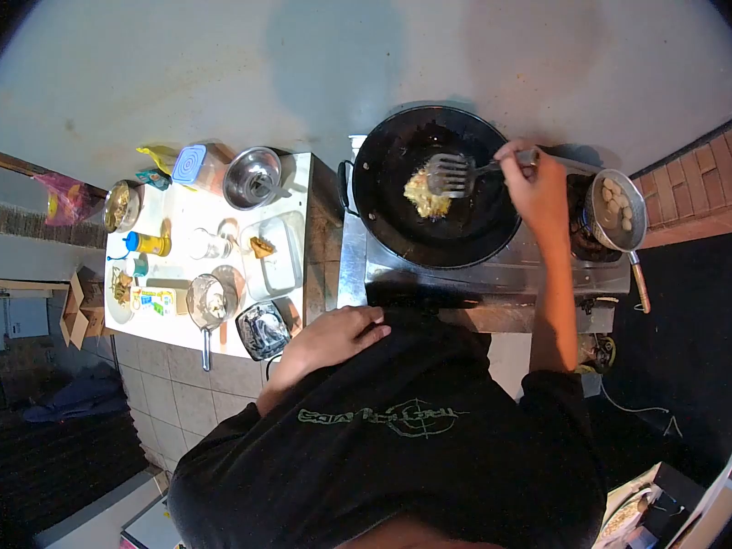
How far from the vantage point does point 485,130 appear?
0.475 meters

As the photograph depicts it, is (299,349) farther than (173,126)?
No

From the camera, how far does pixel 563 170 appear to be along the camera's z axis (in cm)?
24.9

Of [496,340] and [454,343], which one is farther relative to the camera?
[496,340]

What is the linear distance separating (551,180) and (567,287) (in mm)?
128

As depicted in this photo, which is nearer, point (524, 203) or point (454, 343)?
point (524, 203)

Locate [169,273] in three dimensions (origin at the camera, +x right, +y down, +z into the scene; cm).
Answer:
(-68.2, -0.2, 80.2)

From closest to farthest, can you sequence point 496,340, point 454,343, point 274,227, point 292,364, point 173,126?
point 292,364, point 454,343, point 173,126, point 274,227, point 496,340

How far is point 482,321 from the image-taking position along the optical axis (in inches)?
25.86

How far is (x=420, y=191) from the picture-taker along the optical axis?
20.81 inches

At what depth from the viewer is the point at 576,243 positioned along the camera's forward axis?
529 millimetres

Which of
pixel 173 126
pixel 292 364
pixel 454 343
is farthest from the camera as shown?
pixel 173 126

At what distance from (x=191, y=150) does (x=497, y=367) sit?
1633 millimetres

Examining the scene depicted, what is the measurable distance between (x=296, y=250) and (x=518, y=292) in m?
0.558

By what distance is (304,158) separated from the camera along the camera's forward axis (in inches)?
29.56

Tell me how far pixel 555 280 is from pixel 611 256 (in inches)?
17.37

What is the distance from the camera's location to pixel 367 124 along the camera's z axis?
1.998 feet

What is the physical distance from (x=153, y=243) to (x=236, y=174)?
37.8 cm

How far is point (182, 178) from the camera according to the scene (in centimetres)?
59.8

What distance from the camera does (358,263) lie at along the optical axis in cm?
70.1

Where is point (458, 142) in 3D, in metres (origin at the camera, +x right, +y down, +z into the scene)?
(0.182, -0.263, 0.494)

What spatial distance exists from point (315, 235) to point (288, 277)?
0.768m

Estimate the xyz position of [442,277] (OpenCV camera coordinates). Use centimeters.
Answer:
(15.6, 0.5, 55.6)
